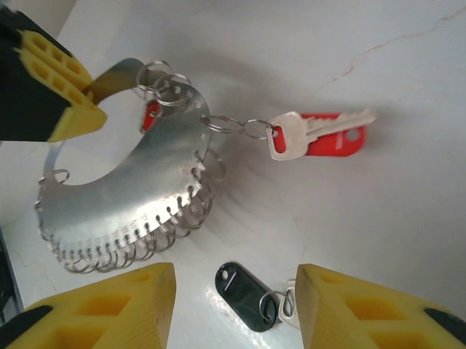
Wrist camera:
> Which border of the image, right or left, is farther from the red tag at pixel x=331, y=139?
Left
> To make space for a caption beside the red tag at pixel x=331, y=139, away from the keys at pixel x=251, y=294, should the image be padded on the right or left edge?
Right
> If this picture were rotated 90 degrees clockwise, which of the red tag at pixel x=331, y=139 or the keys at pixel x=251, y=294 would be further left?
The keys
